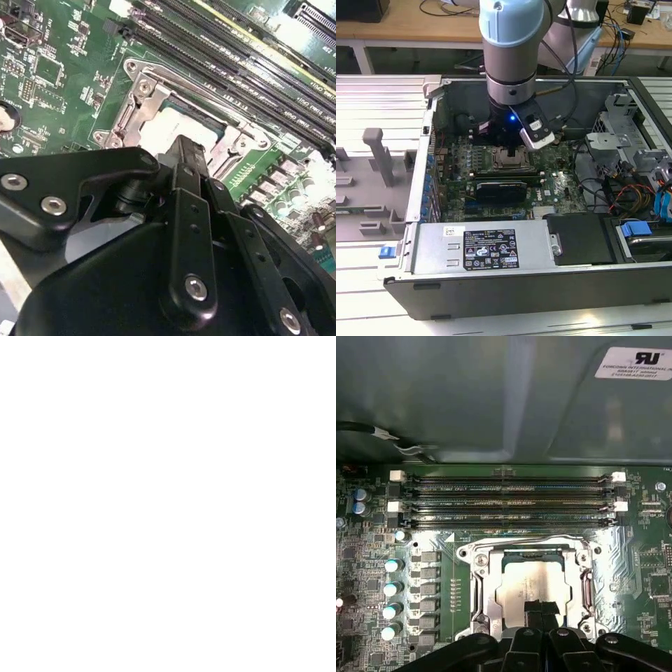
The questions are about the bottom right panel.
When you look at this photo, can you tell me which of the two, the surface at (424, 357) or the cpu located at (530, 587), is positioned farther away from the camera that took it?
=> The cpu located at (530, 587).
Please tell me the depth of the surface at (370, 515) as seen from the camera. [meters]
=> 0.196 m.
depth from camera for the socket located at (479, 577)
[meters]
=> 0.186 m.
